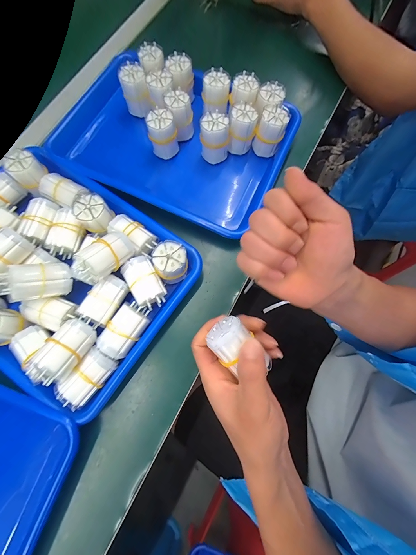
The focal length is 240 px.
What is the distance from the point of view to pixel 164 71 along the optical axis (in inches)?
13.48

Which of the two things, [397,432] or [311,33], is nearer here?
[397,432]

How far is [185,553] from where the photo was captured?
79.1 centimetres

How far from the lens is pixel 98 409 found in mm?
270

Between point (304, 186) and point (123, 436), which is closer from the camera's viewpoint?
point (304, 186)

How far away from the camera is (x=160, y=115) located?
12.69 inches

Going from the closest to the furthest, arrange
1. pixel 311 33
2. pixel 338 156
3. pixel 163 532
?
1. pixel 311 33
2. pixel 338 156
3. pixel 163 532

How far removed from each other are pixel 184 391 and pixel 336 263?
0.732ft

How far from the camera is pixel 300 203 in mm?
206

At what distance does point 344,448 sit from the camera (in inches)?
12.96

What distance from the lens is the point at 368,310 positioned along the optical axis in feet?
0.868

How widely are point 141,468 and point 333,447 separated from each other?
0.266 m

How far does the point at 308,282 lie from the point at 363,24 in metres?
0.445

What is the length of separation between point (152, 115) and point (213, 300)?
10.35 inches

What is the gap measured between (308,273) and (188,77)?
1.150 ft

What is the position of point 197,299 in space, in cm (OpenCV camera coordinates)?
(-1.5, 2.9, 32.1)

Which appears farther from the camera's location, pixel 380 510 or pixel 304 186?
pixel 380 510

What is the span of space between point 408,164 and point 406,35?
86.2cm

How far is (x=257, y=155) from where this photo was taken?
0.374 meters

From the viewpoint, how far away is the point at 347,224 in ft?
0.666

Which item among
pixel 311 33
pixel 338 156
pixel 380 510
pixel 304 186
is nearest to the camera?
pixel 304 186

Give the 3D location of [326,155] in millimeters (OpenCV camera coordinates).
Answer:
(310, -321, 621)

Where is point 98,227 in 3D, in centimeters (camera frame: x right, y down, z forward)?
(-14.1, -6.5, 30.7)
